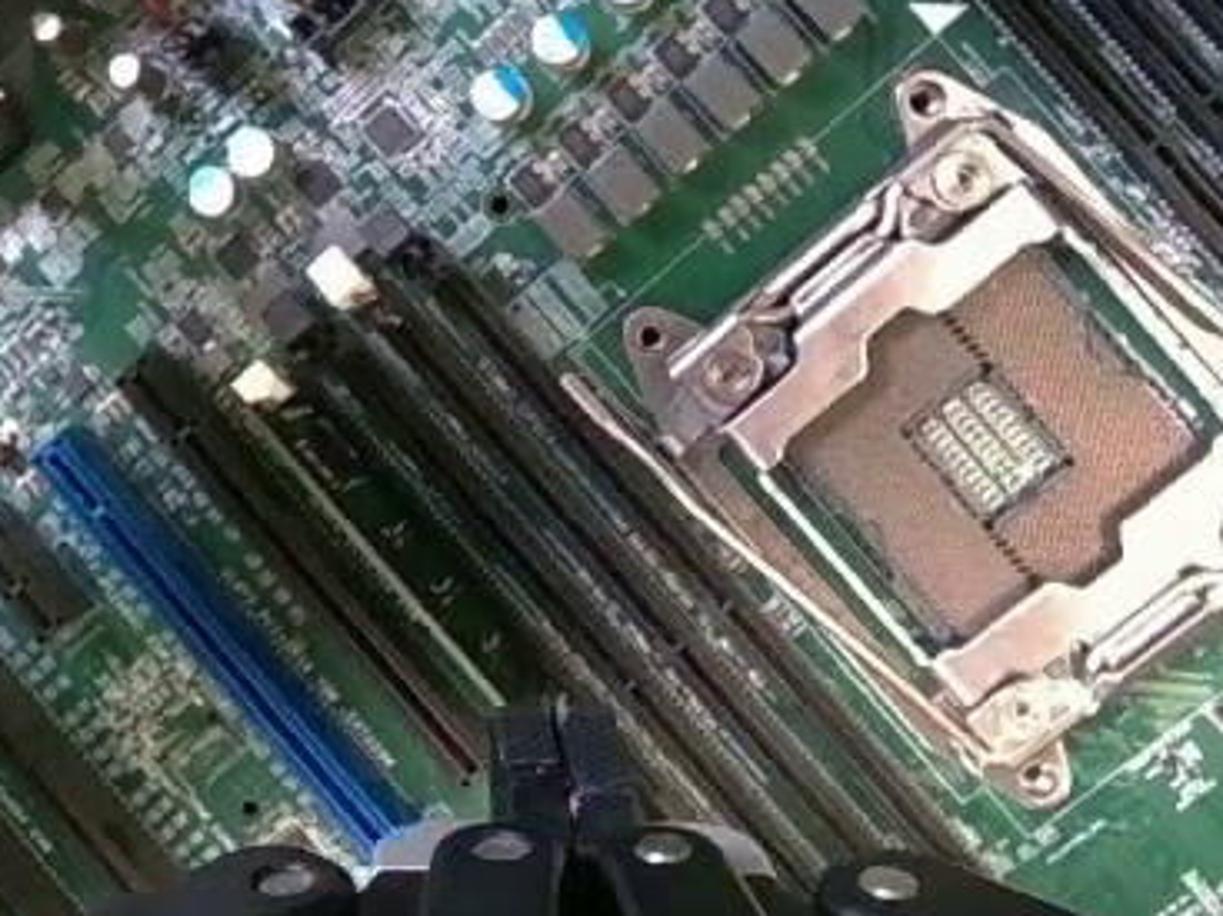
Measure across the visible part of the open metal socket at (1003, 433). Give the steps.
Physical span: about 8.2 cm
Opposite edges: (825, 237), (1190, 639)
Span in the image = sqrt((1190 - 825)^2 + (639 - 237)^2) = 543 px
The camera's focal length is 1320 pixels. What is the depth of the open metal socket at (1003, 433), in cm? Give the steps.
Depth = focal length * physical span / span in the image = 1320 * 8.2 / 543 = 19.9 cm
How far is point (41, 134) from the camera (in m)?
0.227
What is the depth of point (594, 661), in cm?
21.4
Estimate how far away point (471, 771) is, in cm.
21.4
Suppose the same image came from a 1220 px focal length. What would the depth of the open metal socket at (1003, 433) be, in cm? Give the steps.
Depth = focal length * physical span / span in the image = 1220 * 8.2 / 543 = 18.4 cm
